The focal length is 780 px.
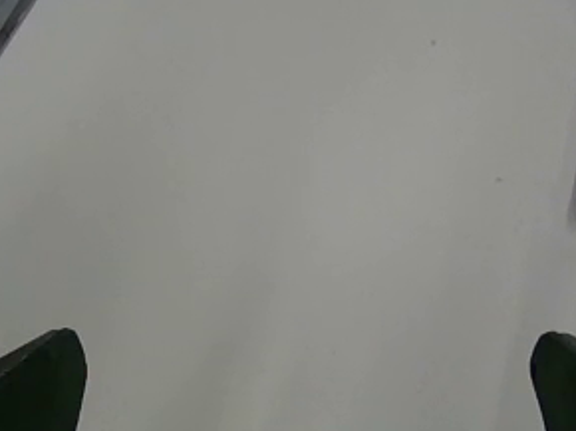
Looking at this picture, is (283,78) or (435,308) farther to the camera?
(283,78)

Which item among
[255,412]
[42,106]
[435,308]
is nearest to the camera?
[255,412]

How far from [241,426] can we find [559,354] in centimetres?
28.3

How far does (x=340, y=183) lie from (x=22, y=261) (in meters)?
0.185

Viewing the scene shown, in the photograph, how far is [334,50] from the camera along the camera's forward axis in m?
0.508

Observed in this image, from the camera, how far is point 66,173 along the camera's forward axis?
0.454 metres

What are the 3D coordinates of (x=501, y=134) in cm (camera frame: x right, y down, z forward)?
(13.7, -5.2, 49.2)

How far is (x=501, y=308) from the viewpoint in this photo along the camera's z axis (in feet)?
1.440

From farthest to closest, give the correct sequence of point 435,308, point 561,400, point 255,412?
point 435,308 → point 255,412 → point 561,400

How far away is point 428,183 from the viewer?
47.1 cm

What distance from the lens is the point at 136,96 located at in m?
0.481

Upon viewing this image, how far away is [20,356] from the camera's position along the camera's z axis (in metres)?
0.129

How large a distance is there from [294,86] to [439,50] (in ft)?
0.337

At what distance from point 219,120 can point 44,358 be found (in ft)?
1.169

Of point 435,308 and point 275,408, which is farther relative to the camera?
point 435,308

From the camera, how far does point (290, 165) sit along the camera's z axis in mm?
468

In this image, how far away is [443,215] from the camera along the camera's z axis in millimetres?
463

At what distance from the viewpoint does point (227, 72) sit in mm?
494

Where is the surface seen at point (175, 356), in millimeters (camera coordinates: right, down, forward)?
(-59, 75, 412)

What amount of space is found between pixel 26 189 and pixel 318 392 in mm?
201

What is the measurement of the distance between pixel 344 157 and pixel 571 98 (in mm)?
163

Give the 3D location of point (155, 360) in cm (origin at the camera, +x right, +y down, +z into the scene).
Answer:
(-7.0, 7.7, 41.0)

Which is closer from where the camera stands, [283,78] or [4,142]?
[4,142]
